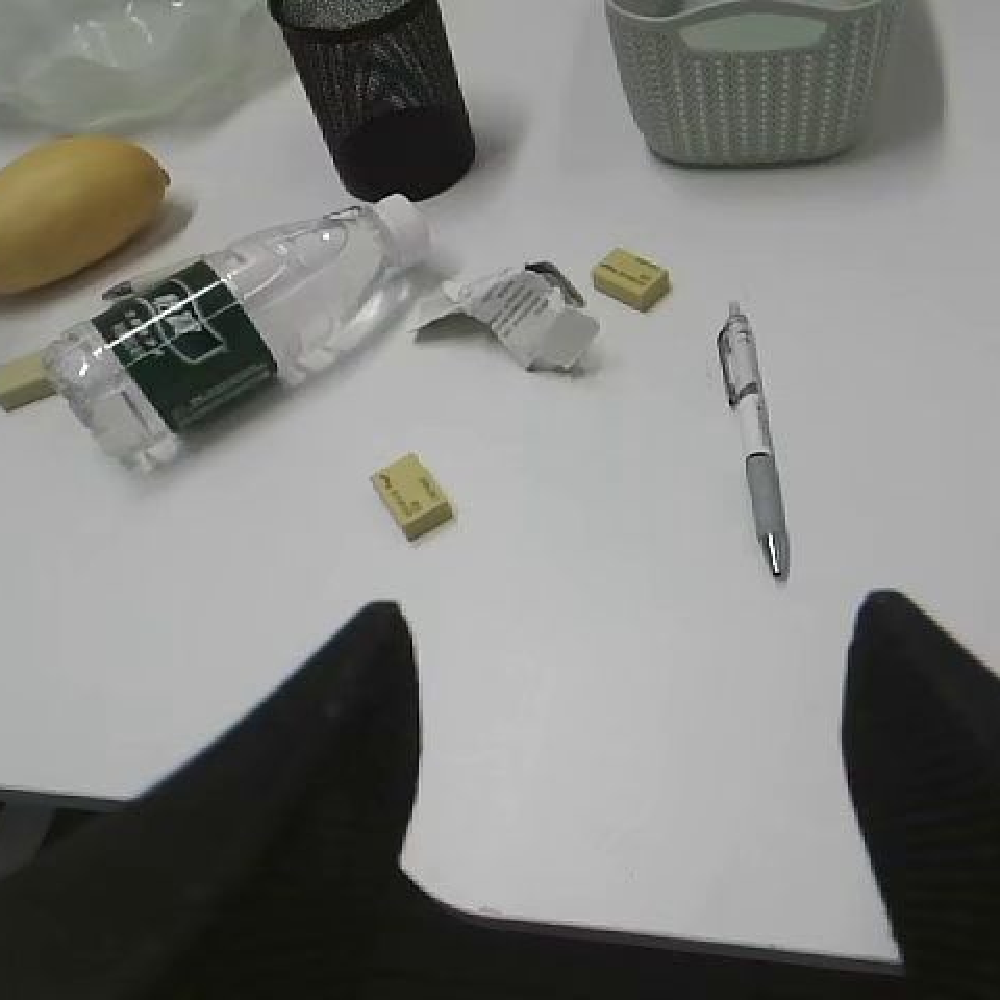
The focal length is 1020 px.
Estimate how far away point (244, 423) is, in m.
0.47
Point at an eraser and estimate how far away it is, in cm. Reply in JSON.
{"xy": [415, 496], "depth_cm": 41.8}
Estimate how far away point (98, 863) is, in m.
0.07
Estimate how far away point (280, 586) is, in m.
0.41
